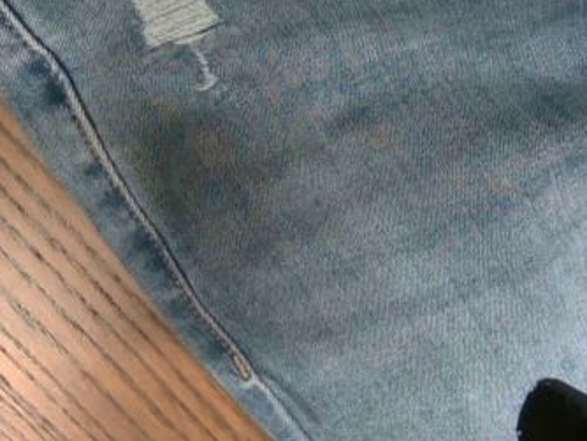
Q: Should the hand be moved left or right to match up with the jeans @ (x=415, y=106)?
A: Right.
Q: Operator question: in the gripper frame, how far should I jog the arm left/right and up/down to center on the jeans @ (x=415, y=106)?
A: Right by 4.7cm and up by 2.4cm.
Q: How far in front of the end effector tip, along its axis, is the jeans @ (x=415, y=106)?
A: Around 8.7cm.
